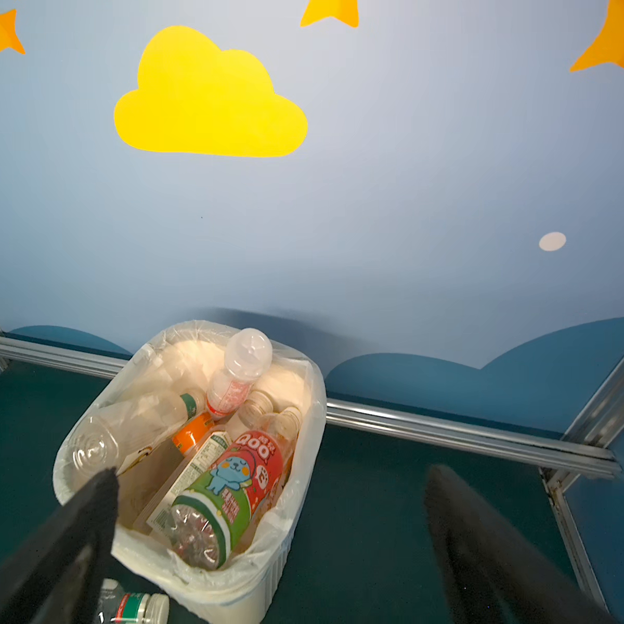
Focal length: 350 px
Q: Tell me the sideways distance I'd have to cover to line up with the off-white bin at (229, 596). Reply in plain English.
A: Seen from the wrist camera, the off-white bin at (229, 596) is offset from the fingertips by 2.7 cm to the left.
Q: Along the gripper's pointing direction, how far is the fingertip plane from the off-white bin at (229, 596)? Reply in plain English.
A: Measured along the approach axis, the fingertips are short of the off-white bin at (229, 596) by 8.5 cm.
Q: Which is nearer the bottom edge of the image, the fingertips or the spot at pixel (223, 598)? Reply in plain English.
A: The spot at pixel (223, 598) is closer to the bottom edge than the fingertips.
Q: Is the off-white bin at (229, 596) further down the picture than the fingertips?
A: Yes.
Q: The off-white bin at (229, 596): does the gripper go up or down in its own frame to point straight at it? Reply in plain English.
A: In the tool frame, the vertical direction toward the off-white bin at (229, 596) is down.
